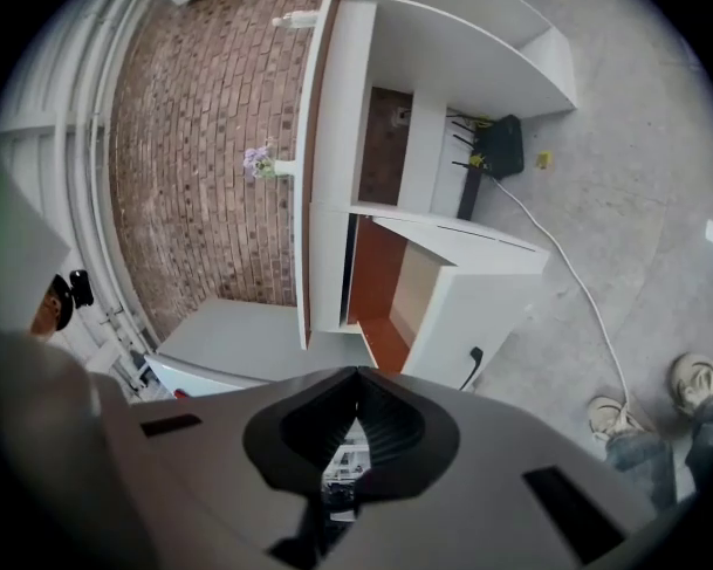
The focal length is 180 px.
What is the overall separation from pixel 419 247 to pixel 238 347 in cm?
81.3

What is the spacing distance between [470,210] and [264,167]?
0.96 metres

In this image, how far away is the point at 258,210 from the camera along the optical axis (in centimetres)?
79.3

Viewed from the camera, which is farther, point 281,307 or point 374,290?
point 281,307

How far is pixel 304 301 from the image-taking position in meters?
0.37

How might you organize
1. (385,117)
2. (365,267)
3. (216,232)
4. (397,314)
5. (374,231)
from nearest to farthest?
(374,231) < (365,267) < (397,314) < (385,117) < (216,232)

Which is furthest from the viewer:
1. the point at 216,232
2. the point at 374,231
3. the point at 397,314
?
the point at 216,232

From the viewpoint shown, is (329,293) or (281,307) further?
(281,307)

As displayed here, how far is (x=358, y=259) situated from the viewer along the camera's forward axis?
38.9 centimetres

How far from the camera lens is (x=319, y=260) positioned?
0.37 m

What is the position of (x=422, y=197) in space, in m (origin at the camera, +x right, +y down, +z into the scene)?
(0.281, -0.377, 0.687)

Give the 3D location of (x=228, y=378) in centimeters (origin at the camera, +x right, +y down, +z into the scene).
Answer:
(-47.6, 35.1, 53.9)

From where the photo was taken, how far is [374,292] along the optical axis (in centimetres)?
44.9

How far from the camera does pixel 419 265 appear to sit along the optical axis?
371mm

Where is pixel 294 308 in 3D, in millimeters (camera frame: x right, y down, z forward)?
(-360, 137, 999)

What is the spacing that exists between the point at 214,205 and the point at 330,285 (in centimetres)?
89.0

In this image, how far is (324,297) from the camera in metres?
0.42

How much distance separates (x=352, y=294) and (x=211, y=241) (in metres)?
0.97

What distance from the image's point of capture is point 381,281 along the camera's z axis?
43.9 cm

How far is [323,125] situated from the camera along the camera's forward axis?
25.3 centimetres

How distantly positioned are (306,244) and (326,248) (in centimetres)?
4.8

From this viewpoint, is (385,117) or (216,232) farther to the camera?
(216,232)

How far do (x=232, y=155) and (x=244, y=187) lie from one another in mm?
182
